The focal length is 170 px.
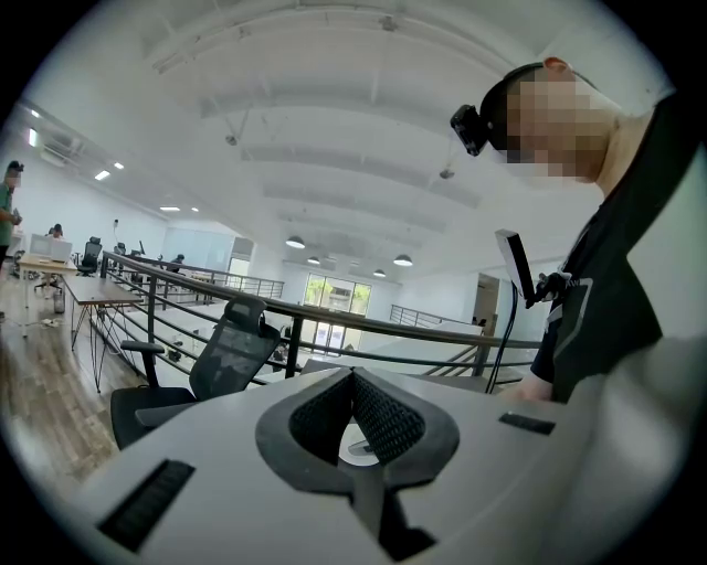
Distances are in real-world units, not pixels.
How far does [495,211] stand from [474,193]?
0.59 metres

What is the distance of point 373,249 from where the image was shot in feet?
23.23

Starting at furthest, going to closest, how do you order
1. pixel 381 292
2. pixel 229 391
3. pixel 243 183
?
1. pixel 381 292
2. pixel 243 183
3. pixel 229 391

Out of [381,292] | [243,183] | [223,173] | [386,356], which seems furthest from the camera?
[381,292]

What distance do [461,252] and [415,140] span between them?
9.545 ft

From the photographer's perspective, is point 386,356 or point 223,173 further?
point 223,173

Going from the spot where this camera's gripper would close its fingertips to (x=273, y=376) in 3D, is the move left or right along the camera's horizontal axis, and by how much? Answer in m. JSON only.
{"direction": "left", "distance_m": 1.349}

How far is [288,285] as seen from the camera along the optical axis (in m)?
7.65

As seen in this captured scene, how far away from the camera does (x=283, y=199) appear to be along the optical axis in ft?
14.82

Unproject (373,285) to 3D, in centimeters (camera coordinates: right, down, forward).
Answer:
(103.0, -1.8, 786.4)

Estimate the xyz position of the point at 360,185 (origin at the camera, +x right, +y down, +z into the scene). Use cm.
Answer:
(20.9, -246.2, 375.6)

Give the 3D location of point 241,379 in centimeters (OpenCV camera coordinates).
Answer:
(-50.9, 43.1, 62.9)

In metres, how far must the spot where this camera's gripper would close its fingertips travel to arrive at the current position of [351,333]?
9.25

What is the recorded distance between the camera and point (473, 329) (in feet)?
9.46

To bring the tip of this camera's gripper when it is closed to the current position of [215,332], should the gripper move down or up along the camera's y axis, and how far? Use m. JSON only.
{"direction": "down", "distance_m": 0.231}

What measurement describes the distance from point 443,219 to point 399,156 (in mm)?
2403

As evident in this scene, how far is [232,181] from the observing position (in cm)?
312.5

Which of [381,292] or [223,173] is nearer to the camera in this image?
[223,173]

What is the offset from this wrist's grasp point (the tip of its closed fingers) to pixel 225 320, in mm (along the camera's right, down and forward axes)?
(-778, 160, 760)

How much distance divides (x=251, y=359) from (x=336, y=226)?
5687 millimetres

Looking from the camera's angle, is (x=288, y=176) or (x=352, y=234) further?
(x=352, y=234)

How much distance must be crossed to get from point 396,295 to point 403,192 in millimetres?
5069

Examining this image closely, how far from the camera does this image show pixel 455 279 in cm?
430.3

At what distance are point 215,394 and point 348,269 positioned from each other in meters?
7.29

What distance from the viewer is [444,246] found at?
4670 mm

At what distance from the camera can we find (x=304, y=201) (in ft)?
14.93

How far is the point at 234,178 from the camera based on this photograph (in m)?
3.13
